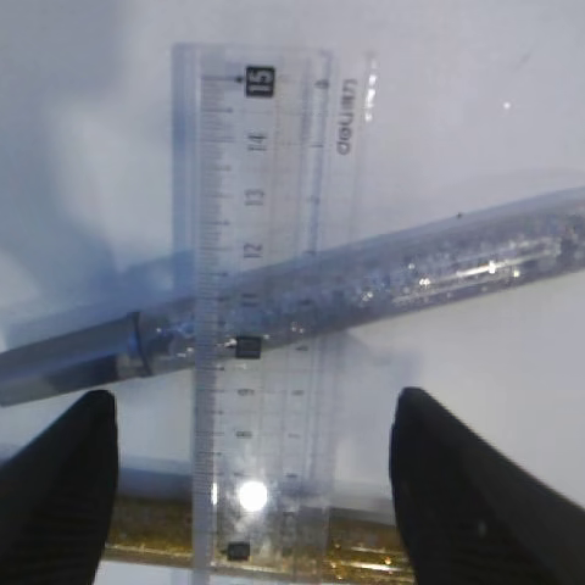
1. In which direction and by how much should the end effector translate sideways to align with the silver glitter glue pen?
5.8 centimeters to the right
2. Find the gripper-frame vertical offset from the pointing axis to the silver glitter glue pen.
3.8 centimeters up
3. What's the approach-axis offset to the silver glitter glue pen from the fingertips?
approx. 1.2 centimeters
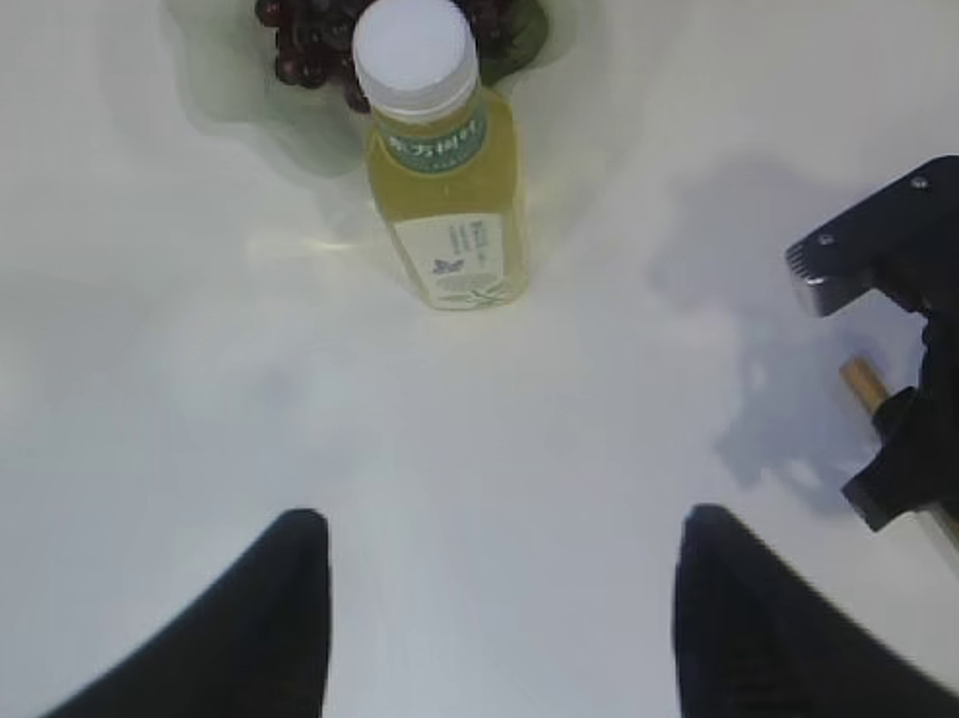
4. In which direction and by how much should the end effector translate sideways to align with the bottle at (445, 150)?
1.7 centimeters to the left
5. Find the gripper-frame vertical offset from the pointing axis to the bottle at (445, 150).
0.7 centimeters up
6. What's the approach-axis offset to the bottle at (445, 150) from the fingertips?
approx. 24.2 centimeters
